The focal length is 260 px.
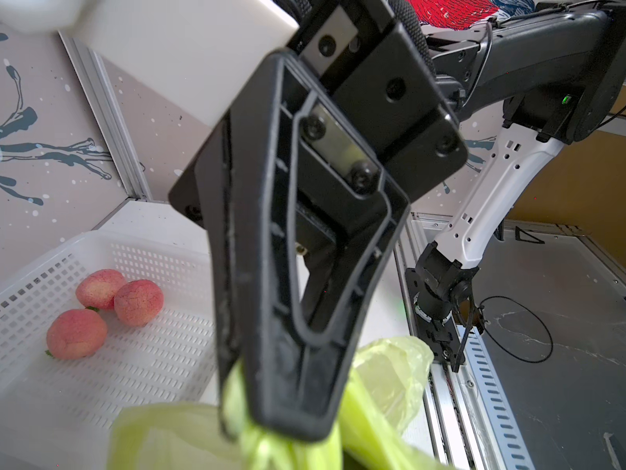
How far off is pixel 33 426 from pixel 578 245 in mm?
1147

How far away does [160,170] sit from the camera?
76.4cm

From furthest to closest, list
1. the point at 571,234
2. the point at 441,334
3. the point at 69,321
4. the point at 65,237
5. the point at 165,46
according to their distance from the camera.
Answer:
the point at 571,234
the point at 65,237
the point at 441,334
the point at 69,321
the point at 165,46

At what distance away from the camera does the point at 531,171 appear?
1.058ft

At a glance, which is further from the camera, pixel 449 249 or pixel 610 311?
pixel 610 311

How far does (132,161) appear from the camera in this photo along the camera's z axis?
74.5 centimetres

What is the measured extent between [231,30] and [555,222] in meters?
1.00

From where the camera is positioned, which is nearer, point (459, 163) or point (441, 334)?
point (459, 163)

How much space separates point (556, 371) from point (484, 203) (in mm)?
320

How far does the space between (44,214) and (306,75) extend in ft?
2.49

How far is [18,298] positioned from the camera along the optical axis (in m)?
0.40

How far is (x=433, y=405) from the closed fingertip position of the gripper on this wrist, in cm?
39.6

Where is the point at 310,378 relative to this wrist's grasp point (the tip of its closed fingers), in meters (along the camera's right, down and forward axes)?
(-0.006, -0.022, -0.043)

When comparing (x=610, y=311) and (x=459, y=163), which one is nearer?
(x=459, y=163)

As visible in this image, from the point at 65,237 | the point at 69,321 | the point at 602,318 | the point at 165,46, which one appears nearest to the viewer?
the point at 165,46

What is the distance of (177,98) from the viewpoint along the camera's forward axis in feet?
0.30

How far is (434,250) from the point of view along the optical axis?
0.43m

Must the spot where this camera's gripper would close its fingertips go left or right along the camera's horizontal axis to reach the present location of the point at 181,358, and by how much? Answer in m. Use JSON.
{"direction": "left", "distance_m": 0.210}

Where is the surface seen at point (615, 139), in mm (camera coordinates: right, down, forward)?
(740, -218, 596)

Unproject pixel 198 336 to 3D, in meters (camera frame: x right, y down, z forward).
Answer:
(-0.189, 0.158, 0.455)

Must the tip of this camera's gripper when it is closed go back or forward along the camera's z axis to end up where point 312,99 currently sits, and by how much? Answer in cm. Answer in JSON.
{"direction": "back", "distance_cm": 2.2}

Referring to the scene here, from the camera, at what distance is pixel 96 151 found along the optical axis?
2.289ft

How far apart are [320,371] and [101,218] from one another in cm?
85.9

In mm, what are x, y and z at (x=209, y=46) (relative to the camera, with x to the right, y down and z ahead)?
(-33, -56, 85)

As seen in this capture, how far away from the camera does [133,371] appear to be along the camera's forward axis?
41.3 cm

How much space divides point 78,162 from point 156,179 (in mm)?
168

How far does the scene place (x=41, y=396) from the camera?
38.5cm
